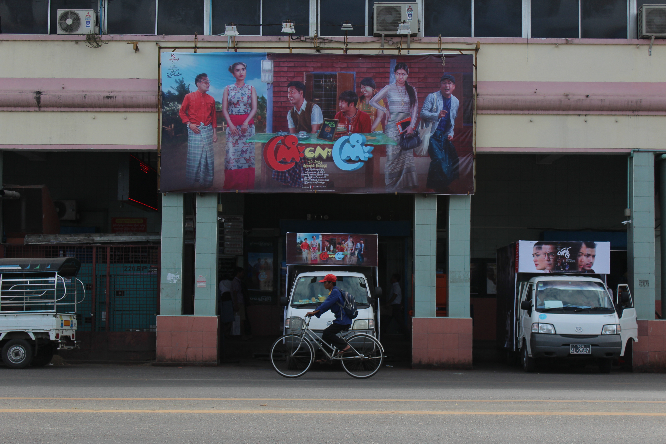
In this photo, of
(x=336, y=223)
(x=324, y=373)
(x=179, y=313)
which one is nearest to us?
(x=324, y=373)

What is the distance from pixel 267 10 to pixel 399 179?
521 centimetres

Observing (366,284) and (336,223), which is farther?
(336,223)

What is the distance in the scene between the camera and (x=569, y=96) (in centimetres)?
1568

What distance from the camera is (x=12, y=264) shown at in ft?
45.8

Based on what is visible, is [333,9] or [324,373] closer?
[324,373]

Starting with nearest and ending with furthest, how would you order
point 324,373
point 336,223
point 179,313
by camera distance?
point 324,373, point 179,313, point 336,223

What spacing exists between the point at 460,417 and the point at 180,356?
8.88 meters

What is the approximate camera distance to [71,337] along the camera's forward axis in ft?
46.2

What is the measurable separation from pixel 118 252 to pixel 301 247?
4.51m

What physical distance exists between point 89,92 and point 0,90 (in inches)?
80.6

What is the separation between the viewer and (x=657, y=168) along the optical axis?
666 inches

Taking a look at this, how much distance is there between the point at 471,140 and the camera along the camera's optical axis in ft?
50.7

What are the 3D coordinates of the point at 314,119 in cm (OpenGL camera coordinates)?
(-43, 235, -1541)

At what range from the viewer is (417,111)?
15.5 meters

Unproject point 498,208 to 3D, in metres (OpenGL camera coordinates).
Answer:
(5.05, 0.40, -20.53)

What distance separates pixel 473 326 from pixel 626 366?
5.51 m

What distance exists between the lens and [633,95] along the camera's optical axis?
1566 centimetres

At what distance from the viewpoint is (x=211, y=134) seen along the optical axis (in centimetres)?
1545

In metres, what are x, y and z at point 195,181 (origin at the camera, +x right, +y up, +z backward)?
(-3.14, 0.94, -15.39)

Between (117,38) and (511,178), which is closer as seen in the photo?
(117,38)

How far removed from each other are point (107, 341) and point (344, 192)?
21.9 ft

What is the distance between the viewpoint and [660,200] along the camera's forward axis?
16250mm
